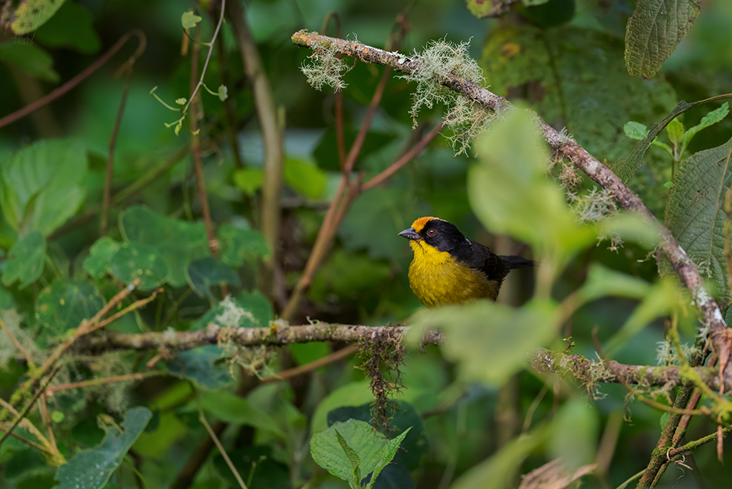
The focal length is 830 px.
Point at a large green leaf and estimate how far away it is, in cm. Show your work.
Location: (575, 83)
Edges: (488, 40), (659, 119)
Apparent span = sqrt((659 - 488)**2 + (119 - 40)**2) = 188 px
Real span ~ 22.2 cm
Distance = focal length * real span / apparent span = 830 * 22.2 / 188 = 98.0 cm
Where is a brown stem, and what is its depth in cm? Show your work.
Location: (112, 157)
Edges: (99, 234), (130, 66)
Apparent span = sqrt((130 - 99)**2 + (234 - 66)**2) = 171 px
Real span ~ 21.9 cm
Distance = focal length * real span / apparent span = 830 * 21.9 / 171 = 106.3 cm
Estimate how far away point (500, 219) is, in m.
0.488
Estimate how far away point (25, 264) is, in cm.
92.3
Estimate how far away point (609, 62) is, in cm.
99.0
